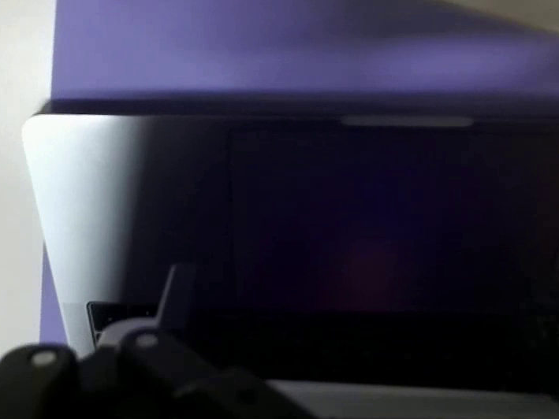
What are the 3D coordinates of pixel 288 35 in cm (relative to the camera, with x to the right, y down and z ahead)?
(0.3, -6.6, 22.0)

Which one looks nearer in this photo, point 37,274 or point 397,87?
point 397,87

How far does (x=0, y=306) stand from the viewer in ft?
0.95

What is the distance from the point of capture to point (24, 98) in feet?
0.77

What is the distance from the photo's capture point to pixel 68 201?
237 millimetres

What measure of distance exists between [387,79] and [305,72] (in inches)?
1.25

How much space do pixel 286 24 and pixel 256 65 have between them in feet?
0.06

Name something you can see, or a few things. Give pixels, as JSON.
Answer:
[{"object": "laptop keyboard", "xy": [125, 312]}]

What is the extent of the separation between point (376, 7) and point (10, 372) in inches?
6.91

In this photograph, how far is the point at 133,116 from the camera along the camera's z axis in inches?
8.69

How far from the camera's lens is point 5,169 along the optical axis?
9.92 inches

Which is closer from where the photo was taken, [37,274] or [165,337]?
[165,337]

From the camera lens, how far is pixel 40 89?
234 mm

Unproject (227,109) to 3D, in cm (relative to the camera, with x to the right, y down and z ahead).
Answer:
(-2.1, -4.0, 23.4)

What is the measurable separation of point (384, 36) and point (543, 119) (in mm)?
66

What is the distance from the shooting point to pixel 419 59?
223 mm

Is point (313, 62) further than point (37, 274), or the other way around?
point (37, 274)

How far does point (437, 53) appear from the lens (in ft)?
0.73
